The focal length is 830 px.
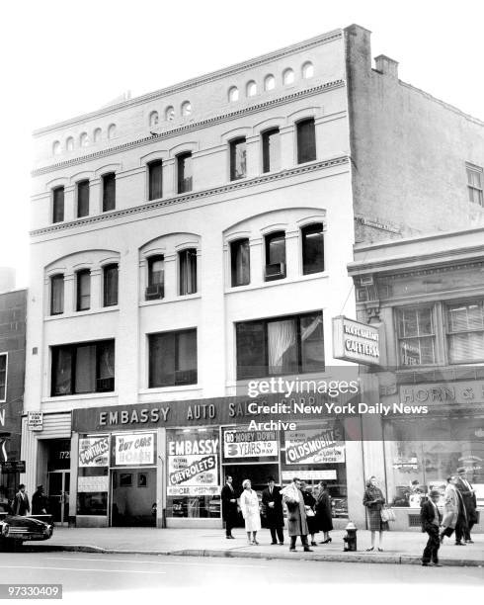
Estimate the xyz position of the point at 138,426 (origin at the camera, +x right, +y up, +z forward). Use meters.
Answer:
(-3.25, -3.91, 26.19)

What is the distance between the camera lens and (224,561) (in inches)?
635

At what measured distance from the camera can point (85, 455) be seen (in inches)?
1072

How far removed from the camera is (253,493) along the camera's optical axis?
19.3 m

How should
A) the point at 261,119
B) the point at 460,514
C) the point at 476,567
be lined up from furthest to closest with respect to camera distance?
the point at 261,119, the point at 460,514, the point at 476,567

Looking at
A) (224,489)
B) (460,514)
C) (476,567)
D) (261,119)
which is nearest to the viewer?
(476,567)

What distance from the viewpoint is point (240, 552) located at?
17203 mm

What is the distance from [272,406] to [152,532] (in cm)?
491

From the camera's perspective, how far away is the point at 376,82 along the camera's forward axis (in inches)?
993

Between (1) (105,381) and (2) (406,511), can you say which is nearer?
(2) (406,511)

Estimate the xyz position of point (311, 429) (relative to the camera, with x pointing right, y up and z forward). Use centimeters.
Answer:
(194, -354, 2316)

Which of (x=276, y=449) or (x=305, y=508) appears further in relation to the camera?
(x=276, y=449)

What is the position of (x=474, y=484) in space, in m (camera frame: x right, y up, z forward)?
(5.72, -4.48, 20.42)

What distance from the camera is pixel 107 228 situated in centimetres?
2742

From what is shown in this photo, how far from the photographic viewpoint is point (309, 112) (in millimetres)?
24609

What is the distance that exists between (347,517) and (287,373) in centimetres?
437

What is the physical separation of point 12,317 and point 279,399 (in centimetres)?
1133

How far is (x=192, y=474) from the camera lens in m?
25.1

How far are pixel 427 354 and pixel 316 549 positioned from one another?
669cm

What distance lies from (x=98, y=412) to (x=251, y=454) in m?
5.78

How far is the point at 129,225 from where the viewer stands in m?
27.3

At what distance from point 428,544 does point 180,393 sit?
41.6 feet

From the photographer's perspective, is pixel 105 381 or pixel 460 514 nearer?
pixel 460 514
